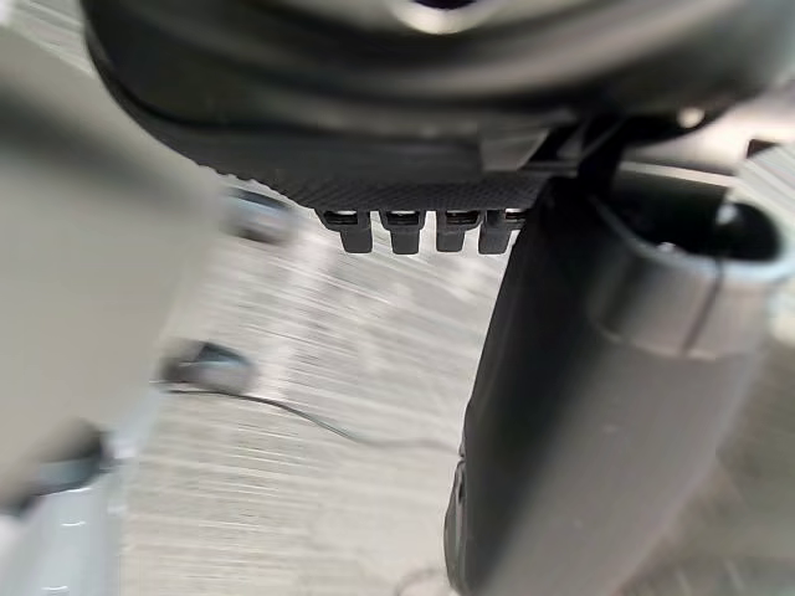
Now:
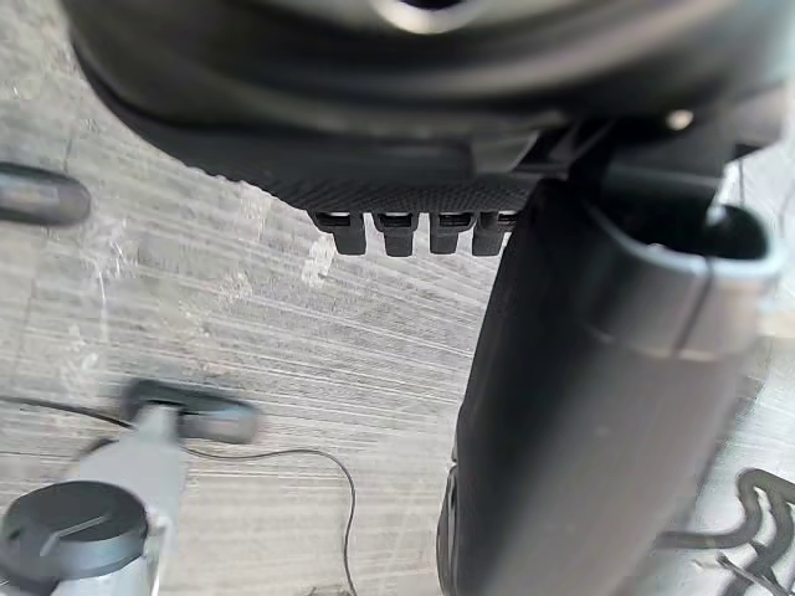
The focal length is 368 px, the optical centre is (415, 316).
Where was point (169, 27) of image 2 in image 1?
on the gripper
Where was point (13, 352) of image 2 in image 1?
[262, 332]
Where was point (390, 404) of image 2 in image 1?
hidden
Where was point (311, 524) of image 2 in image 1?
hidden
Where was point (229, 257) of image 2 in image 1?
[415, 261]
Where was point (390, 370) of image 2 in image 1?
hidden
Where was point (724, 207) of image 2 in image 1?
on the gripper
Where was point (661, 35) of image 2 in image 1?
on the gripper
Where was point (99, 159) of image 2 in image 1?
hidden
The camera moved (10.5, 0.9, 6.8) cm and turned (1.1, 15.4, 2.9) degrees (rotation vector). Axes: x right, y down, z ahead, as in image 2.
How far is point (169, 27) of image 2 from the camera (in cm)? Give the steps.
Same point in image 1: it moves with the camera, so can't triangulate
Depth by eye ≈ 3.9 cm
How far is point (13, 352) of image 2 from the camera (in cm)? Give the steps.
Same point in image 1: (262, 332)
Lens distortion: too large to triangulate
Depth by eye ≈ 46.4 cm
